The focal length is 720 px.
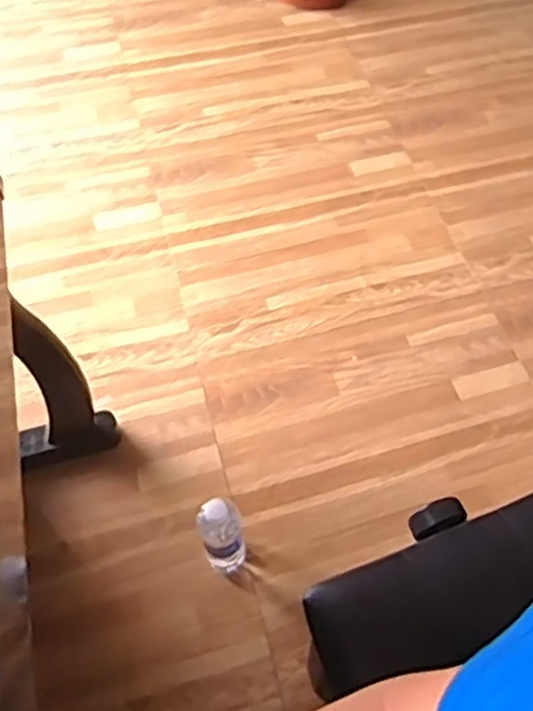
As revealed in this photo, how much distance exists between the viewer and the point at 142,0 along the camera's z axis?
200.1cm

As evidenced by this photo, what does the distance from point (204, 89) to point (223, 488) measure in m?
1.052

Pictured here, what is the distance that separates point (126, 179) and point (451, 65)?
898 millimetres

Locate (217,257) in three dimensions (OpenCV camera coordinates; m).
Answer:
(-0.102, -0.208, 1.518)

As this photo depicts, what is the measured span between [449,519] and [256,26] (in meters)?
1.545

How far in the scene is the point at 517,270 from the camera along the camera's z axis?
1491 millimetres

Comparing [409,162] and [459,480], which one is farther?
[409,162]

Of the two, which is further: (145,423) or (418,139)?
(418,139)

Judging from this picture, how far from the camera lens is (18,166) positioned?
1.658 meters

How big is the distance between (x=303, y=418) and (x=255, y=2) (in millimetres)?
1268

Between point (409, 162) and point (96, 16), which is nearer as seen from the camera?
point (409, 162)

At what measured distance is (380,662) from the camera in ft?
2.388

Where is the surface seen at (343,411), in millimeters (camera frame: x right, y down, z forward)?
(143, 100, 1351)

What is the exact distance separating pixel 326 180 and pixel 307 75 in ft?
1.329

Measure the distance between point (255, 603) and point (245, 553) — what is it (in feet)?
0.258

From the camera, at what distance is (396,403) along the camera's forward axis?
136.6 cm

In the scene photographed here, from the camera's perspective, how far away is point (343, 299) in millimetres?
1482

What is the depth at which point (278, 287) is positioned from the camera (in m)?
1.499

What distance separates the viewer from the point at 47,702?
111.0 centimetres

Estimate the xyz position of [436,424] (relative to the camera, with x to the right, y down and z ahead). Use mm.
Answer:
(315, 125, 1340)

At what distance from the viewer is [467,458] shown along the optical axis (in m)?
1.288

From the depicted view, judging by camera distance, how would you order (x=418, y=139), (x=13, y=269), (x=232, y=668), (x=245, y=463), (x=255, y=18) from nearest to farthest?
(x=232, y=668)
(x=245, y=463)
(x=13, y=269)
(x=418, y=139)
(x=255, y=18)

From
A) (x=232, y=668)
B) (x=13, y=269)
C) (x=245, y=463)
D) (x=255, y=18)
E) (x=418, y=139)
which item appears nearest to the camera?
(x=232, y=668)
